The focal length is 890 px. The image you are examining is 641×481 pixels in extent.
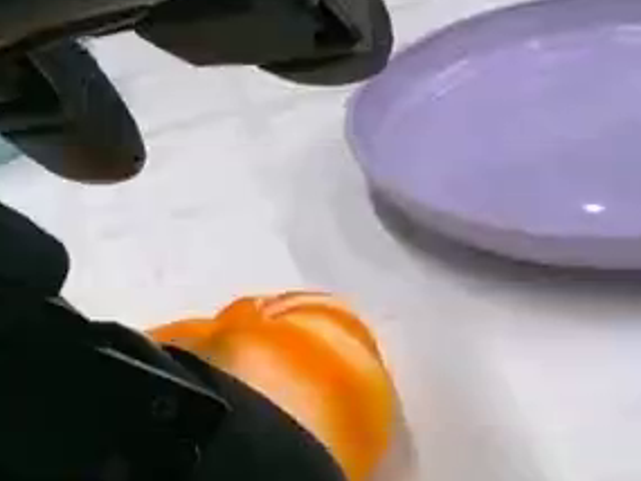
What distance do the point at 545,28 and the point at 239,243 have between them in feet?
0.578

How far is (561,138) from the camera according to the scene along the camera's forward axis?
13.87 inches

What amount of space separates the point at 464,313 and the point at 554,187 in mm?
72

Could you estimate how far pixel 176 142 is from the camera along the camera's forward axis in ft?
1.386

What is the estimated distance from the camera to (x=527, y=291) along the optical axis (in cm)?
28.6

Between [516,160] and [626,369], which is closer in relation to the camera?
[626,369]

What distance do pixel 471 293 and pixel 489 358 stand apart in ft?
0.100

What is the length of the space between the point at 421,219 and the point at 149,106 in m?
0.229

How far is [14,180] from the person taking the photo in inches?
16.69

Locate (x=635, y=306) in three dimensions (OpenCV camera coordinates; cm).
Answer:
(9.1, 1.9, 27.1)

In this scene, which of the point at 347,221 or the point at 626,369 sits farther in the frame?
the point at 347,221

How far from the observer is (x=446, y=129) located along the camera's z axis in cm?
36.8

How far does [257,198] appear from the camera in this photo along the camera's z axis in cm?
36.3

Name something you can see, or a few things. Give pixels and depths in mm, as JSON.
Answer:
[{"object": "bread", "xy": [329, 378], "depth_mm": 203}]

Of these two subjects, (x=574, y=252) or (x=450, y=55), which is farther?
(x=450, y=55)

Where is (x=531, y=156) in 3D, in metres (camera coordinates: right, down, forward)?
(0.079, -0.032, 0.345)

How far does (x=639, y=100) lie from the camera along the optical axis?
14.25 inches

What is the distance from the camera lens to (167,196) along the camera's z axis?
14.88 inches
